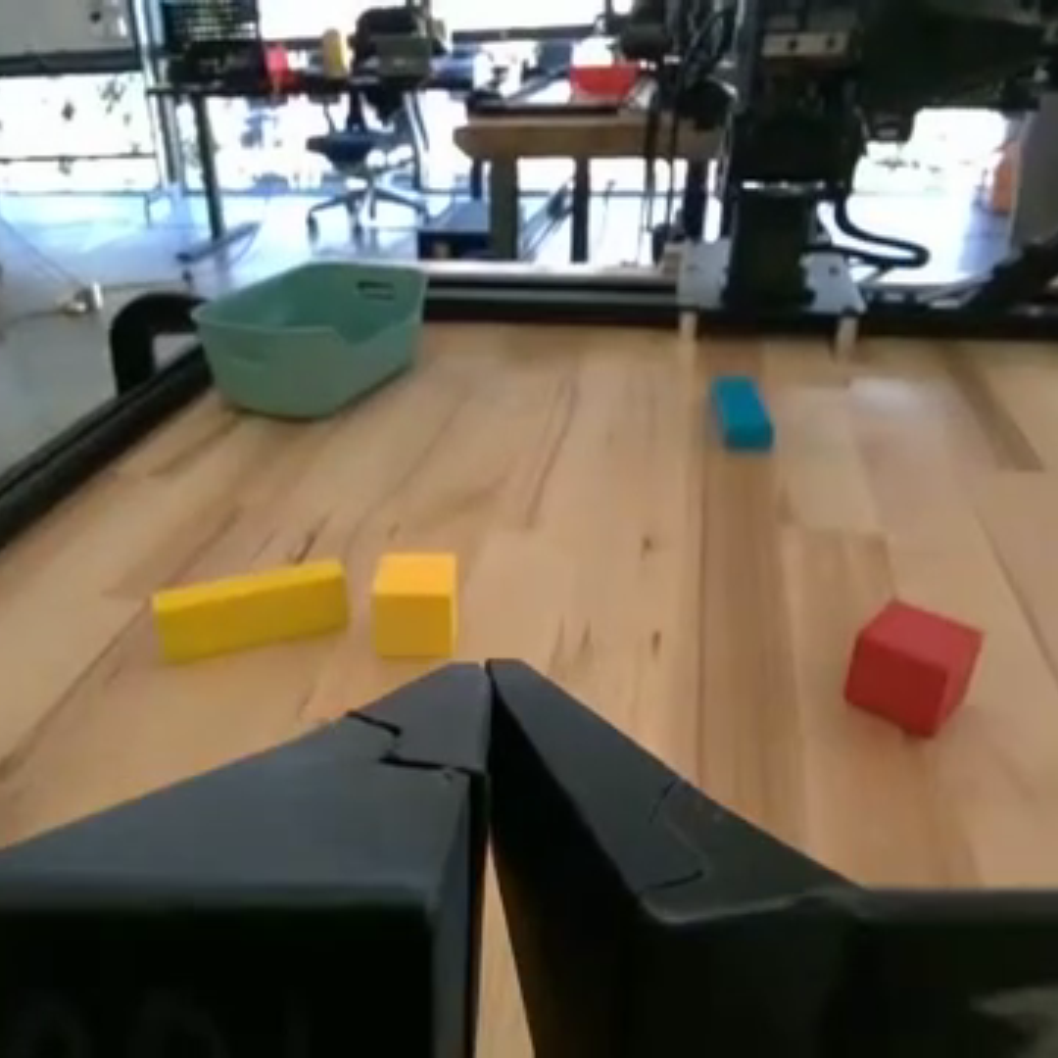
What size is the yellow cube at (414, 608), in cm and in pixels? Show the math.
Actual size ≈ 4.0 cm
Edges: (414, 553), (414, 656)
Size in pixels = 656 − 553 = 103 px
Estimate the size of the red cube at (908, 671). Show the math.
Actual size ≈ 3.9 cm
Edges: (890, 718), (933, 612)
Size in pixels = √((933 − 890)² + (718 − 612)²) = 114 px
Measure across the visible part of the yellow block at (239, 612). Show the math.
Actual size ≈ 7.5 cm
Edges: (156, 629), (346, 591)
Size in pixels = √((346 − 156)² + (629 − 591)²) = 194 px
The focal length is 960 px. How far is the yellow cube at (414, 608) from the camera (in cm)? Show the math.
Depth = focal length × actual size ÷ size in pixels = 960 × 4.0 ÷ 103 = 37.3 cm
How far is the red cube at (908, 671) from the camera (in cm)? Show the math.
Depth = focal length × actual size ÷ size in pixels = 960 × 3.9 ÷ 114 = 32.8 cm
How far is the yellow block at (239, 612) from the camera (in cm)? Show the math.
Depth = focal length × actual size ÷ size in pixels = 960 × 7.5 ÷ 194 = 37.1 cm
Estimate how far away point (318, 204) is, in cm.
428.3
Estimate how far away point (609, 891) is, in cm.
6.2
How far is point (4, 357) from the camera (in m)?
3.430
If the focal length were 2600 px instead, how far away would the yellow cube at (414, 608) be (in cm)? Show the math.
Depth = focal length × actual size ÷ size in pixels = 2600 × 4.0 ÷ 103 = 101.0 cm
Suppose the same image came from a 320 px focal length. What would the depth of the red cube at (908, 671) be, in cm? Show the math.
Depth = focal length × actual size ÷ size in pixels = 320 × 3.9 ÷ 114 = 10.9 cm
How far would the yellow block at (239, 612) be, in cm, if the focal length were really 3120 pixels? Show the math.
Depth = focal length × actual size ÷ size in pixels = 3120 × 7.5 ÷ 194 = 120.6 cm
